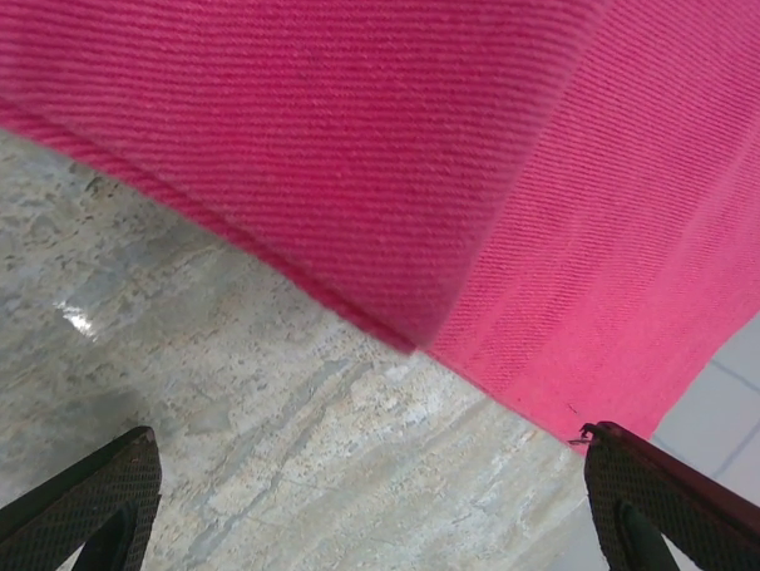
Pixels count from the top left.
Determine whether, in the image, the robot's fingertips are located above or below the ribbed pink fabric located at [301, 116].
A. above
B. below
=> B.
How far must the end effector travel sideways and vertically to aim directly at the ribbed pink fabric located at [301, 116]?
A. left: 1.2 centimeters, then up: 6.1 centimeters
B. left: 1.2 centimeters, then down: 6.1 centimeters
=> A.
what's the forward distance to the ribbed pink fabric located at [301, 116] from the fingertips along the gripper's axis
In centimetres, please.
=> 1.2 centimeters
